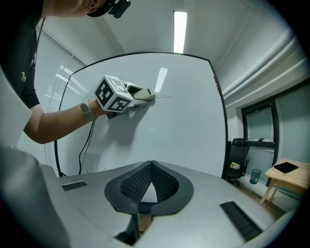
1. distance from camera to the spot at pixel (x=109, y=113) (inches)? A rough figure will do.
10
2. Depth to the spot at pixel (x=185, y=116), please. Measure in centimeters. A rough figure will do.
32
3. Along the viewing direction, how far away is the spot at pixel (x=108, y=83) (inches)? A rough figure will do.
6
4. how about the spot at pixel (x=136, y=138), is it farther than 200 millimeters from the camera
Yes.
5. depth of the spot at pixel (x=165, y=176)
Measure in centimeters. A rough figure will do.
7
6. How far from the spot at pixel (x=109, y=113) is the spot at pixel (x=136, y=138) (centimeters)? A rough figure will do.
15
